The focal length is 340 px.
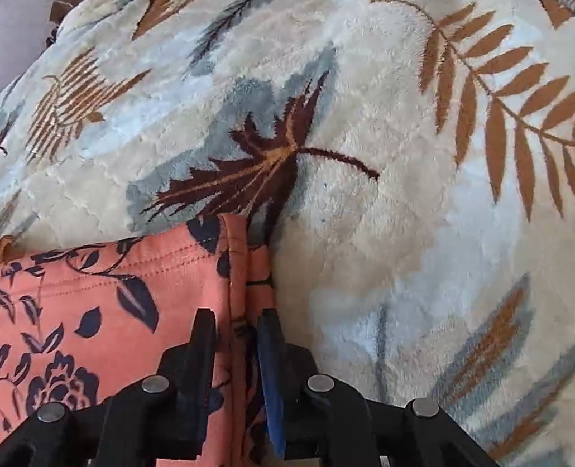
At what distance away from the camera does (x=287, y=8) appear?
8.34 inches

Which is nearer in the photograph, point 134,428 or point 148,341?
point 134,428

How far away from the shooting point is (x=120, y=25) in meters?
0.29

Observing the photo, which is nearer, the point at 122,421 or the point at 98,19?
the point at 122,421

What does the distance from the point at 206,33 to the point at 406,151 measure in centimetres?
18.6

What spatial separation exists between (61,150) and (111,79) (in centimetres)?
7.9

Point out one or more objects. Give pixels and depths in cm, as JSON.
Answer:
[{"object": "garment", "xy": [57, 336], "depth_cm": 15.3}]

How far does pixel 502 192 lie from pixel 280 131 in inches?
4.59

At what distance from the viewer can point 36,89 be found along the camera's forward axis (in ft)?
1.00

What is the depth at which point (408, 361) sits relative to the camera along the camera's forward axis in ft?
0.40

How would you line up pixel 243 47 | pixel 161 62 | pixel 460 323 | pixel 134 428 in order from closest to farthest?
pixel 134 428, pixel 460 323, pixel 243 47, pixel 161 62

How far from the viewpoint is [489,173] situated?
5.49 inches

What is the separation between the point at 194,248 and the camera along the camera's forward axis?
0.14 metres

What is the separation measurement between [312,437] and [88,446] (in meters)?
0.05

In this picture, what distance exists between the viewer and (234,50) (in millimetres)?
211

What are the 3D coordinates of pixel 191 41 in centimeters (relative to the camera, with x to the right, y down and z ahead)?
(-7.2, -15.5, 23.7)

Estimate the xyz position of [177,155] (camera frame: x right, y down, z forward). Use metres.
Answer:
(-0.066, -0.048, 0.198)

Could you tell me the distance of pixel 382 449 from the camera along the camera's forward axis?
0.228 feet
